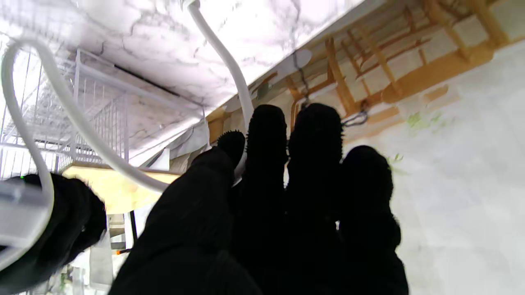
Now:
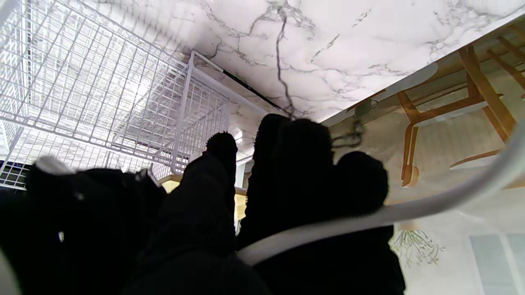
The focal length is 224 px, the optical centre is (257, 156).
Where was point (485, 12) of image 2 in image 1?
[307, 22]
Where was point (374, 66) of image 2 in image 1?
[246, 59]
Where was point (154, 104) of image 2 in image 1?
[45, 100]
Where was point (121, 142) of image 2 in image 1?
[15, 141]
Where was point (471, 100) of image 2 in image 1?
[329, 81]
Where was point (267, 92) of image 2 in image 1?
[163, 82]
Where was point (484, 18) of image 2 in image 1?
[307, 26]
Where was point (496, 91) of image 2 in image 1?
[342, 75]
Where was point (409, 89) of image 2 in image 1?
[293, 73]
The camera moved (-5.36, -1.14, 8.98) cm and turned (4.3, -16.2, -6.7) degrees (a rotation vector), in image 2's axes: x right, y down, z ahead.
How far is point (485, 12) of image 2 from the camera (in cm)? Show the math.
In image 1: (307, 22)
Lens distortion: too large to triangulate
Depth by eye ~ 24.3 cm
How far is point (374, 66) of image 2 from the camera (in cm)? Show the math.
In image 1: (246, 59)
Lens distortion: small
Without the rotation = (246, 59) rotated by (-4.3, 16.2, 6.7) degrees = (320, 79)
Shift in x = 320 - 374 = -54 px
Pixels from centre = 320 - 257 = 63 px
Depth = (focal length * move right - pixels from centre * move ahead) / shift = (224 * (-5.36) - 63 * 8.98) / (-54) = (-1200.64 - 565.74) / (-54) = -1766.38 / (-54) = 32.7 cm
